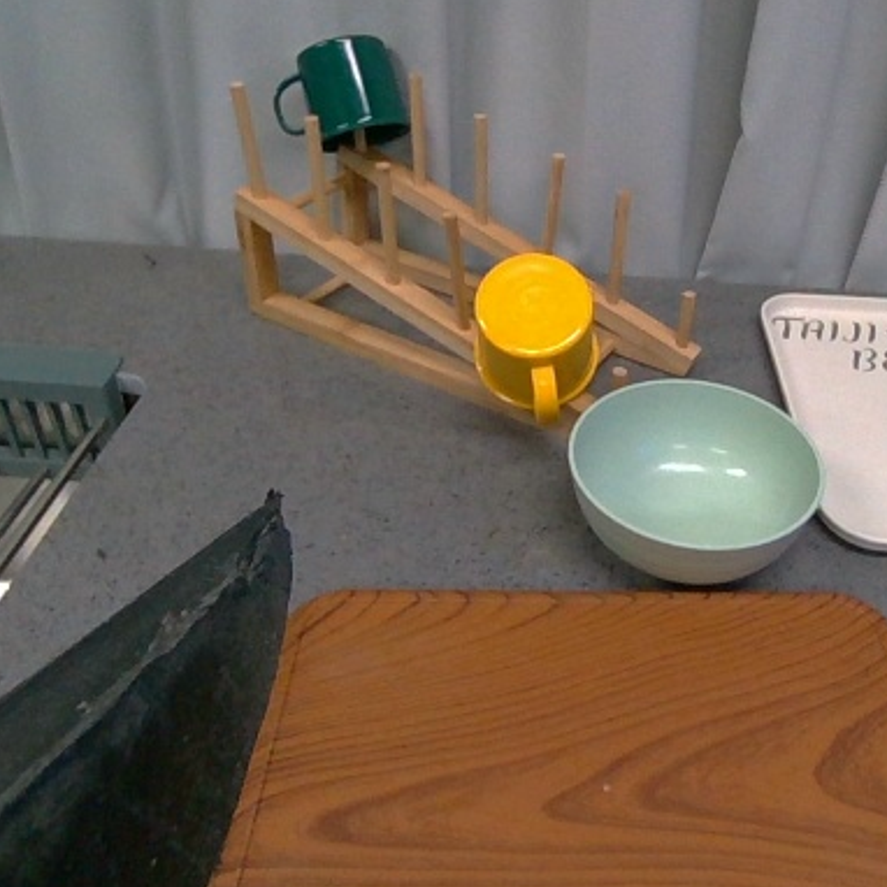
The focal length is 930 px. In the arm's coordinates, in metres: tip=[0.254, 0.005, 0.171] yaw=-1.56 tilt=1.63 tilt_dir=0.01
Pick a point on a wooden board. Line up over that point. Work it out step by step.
Wooden board: at (600, 765)
Going straight down, the gripper lands: below the image
Error right in the image ≈ 0.005 m
Error up in the image ≈ 0.194 m
Image right, in the arm's axes = (cos(yaw), sin(yaw)) = (cos(-1.56), sin(-1.56)) = (0.011, -1.000)
Image up, in the arm's axes = (-sin(yaw), cos(yaw)) = (1.000, 0.011)
Move = error right · image right + error up · image up = 0.005 · (0.011, -1.000) + 0.194 · (1.000, 0.011) = (0.194, -0.003) m
Target = tip + move = (0.254, 0.005) + (0.194, -0.003) = (0.448, 0.002) m
Distance to move = √(0.194² + (-0.003)²) = 0.194 m
Lined up already (within 0.02 m)? 0.194 ≥ 0.02, so no
